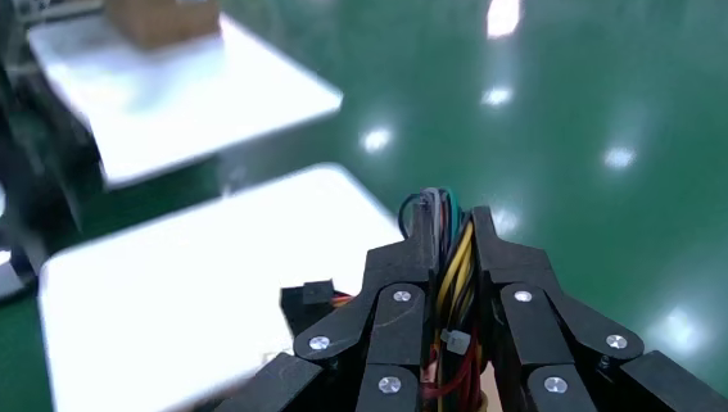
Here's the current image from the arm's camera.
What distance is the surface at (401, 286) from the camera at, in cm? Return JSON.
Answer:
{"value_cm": 11.5}
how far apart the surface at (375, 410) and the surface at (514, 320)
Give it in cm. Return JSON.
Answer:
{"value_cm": 3.4}
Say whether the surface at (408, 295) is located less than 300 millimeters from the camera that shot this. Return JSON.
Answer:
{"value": true}
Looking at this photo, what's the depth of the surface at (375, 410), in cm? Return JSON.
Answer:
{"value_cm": 8.2}
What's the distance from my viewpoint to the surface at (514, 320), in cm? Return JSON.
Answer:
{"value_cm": 10.2}
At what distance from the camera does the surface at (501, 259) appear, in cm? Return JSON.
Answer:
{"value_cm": 12.6}
